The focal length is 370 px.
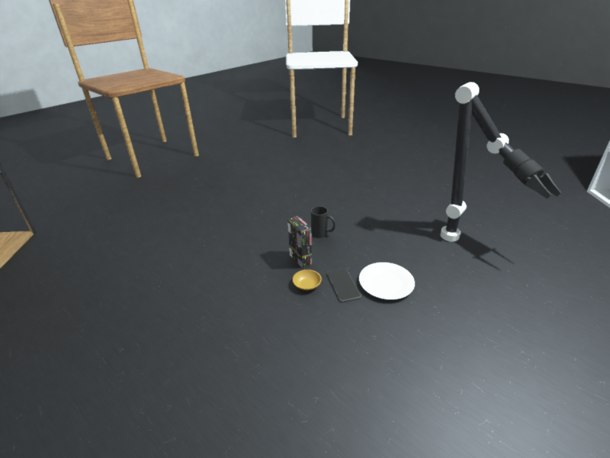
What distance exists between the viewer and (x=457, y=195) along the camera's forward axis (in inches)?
55.66

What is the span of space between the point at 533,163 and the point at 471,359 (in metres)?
0.68

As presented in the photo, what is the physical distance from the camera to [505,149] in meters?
1.31

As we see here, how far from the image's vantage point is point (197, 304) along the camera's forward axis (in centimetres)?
125.6

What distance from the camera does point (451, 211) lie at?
57.06 inches

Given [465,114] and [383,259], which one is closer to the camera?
[465,114]

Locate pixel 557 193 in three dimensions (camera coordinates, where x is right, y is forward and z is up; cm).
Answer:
(83.1, 123.1, 11.7)

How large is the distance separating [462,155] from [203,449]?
3.958 feet

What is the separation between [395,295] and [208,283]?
2.149 ft

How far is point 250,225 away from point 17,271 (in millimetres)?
902

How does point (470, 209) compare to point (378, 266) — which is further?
point (470, 209)

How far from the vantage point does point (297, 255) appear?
1396 mm

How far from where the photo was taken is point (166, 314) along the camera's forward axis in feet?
4.01

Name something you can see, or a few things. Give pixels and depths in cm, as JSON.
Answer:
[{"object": "plate", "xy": [386, 280], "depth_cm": 132.3}, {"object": "mug", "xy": [320, 222], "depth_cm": 151.0}, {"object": "phone", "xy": [343, 285], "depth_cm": 130.3}, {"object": "box", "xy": [300, 241], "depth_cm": 133.8}]

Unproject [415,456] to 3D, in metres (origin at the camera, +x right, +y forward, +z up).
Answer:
(0.251, 0.844, -0.513)

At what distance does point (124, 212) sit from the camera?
5.788ft

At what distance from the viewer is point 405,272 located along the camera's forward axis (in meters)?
1.34

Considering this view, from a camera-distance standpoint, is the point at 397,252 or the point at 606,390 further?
the point at 397,252
